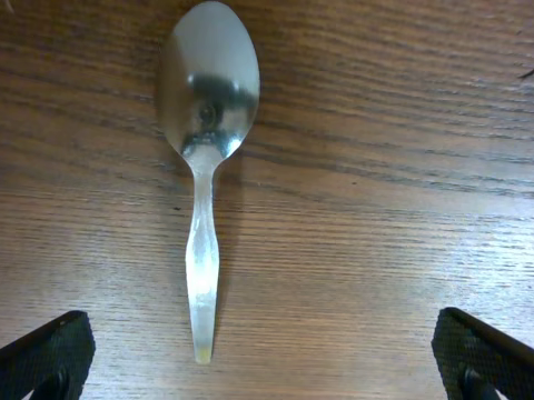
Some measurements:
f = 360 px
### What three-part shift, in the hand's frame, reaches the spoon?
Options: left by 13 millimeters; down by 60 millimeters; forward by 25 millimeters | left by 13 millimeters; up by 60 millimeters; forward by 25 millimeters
left by 13 millimeters; up by 60 millimeters; forward by 25 millimeters

